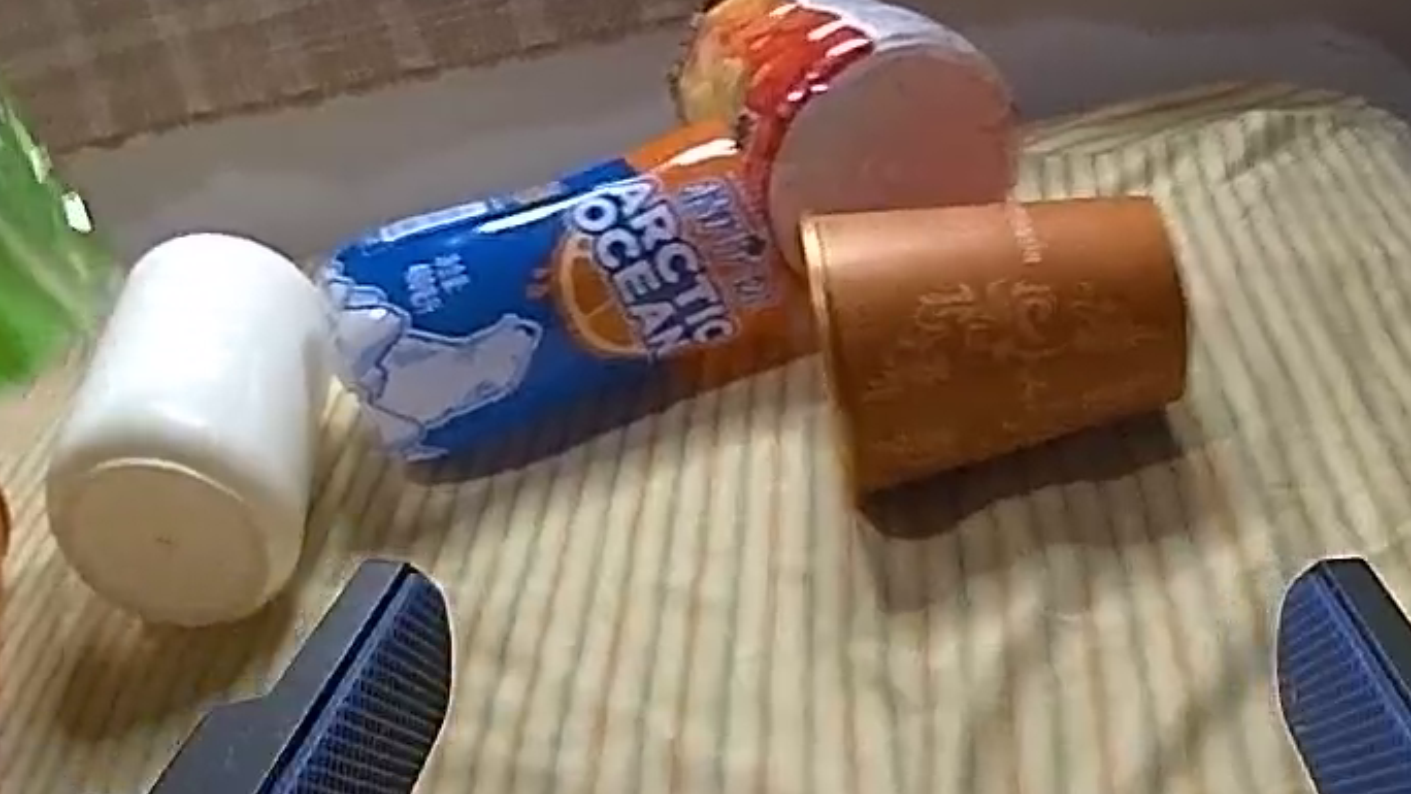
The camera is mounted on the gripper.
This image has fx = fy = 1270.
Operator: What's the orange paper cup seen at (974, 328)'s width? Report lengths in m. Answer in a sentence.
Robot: Edge to edge, the orange paper cup seen at (974, 328) spans 0.05 metres.
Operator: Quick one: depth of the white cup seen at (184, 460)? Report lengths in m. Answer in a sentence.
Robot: The camera sees the white cup seen at (184, 460) at a depth of 0.27 metres.
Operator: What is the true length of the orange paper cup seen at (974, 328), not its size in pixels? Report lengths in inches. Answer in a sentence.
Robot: From one end to the other, the orange paper cup seen at (974, 328) is roughly 3 inches.
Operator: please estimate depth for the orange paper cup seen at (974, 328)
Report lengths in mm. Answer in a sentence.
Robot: From the lens, the orange paper cup seen at (974, 328) is about 273 millimetres away.
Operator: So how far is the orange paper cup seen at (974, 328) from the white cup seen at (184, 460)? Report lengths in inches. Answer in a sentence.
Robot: The vector from the orange paper cup seen at (974, 328) to the white cup seen at (184, 460) has a length of 7 inches.
